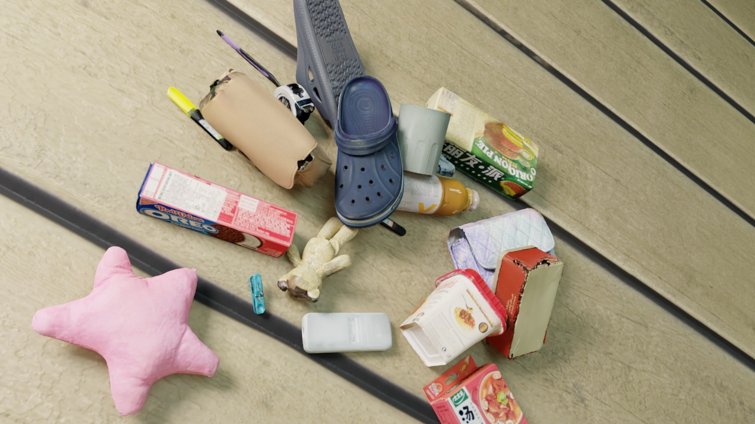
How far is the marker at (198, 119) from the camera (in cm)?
81.0
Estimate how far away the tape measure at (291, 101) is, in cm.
86.4
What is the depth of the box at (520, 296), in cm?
85.0
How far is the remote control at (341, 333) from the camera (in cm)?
77.6
